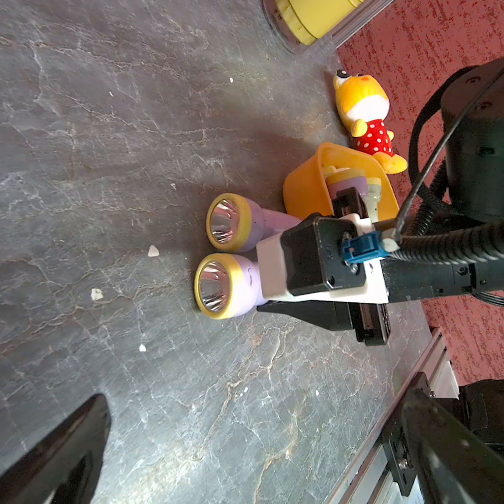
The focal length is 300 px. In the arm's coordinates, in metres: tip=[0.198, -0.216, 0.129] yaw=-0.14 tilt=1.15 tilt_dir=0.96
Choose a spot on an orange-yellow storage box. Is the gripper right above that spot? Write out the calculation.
Orange-yellow storage box: at (304, 186)
Where the gripper would land: (107, 405)
Offset right in the picture ≈ 0.151 m
Offset up in the picture ≈ 0.202 m
Picture right, in the arm's axes = (cos(yaw), sin(yaw)) = (cos(-0.14), sin(-0.14)) = (0.990, -0.140)
Picture up, in the arm's axes = (-sin(yaw), cos(yaw)) = (0.140, 0.990)
Move = offset right × picture right + offset up × picture up = 0.151 × (0.990, -0.140) + 0.202 × (0.140, 0.990) = (0.178, 0.179) m
New position = tip + move = (0.198, -0.216) + (0.178, 0.179) = (0.376, -0.037) m
Distance to move = √(0.178² + 0.179²) = 0.252 m
Lined up (within 0.02 m)? 0.252 ≥ 0.02, so no
